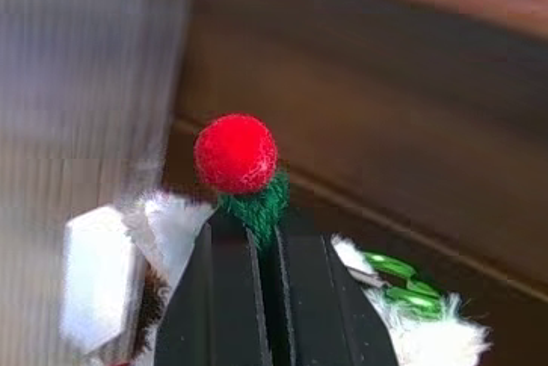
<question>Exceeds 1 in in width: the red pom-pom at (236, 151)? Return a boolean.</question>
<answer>false</answer>
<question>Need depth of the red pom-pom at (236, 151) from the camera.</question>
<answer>9 cm</answer>
